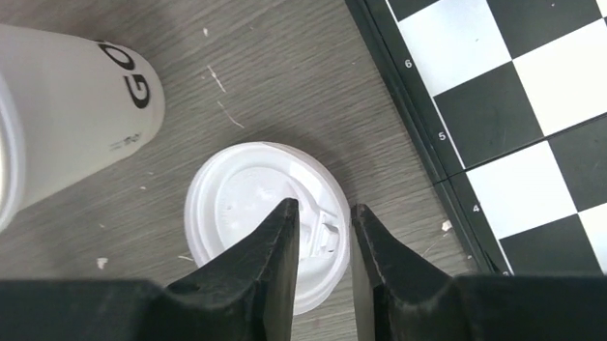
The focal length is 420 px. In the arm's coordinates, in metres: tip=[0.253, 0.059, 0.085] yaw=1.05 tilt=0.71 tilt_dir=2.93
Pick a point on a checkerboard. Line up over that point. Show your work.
Checkerboard: pixel (570, 25)
Going straight down, the gripper lands at: (360, 167)
Gap right in the image ≈ 0.087 m
Gap up in the image ≈ 0.067 m
Image right, in the arm's axes = (cos(yaw), sin(yaw)) = (cos(1.05), sin(1.05)) = (0.498, 0.867)
Image up, in the arm's axes = (-sin(yaw), cos(yaw)) = (-0.867, 0.498)
Move = gap right × image right + gap up × image up = 0.087 × (0.498, 0.867) + 0.067 × (-0.867, 0.498) = (-0.015, 0.109) m
Target = tip + move = (0.253, 0.059) + (-0.015, 0.109) = (0.238, 0.168) m
Length of the move = √((-0.015)² + 0.109²) = 0.110 m
Lined up before the move (within 0.02 m)? 0.110 ≥ 0.02, so no
